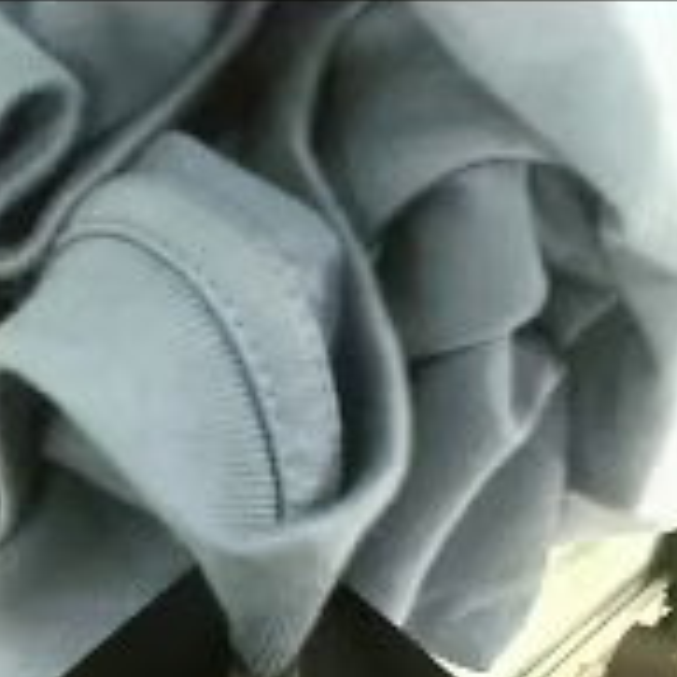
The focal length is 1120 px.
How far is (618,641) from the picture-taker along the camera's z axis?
59.7cm

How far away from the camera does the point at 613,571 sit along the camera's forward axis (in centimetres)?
59.1

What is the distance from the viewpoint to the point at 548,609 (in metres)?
0.513

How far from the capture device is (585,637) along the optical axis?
0.564 meters

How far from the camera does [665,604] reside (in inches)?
25.21

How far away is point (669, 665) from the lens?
570 millimetres

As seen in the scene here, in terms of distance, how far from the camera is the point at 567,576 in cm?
52.3

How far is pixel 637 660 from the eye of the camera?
57.8 cm

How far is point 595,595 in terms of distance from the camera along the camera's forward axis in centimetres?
57.4
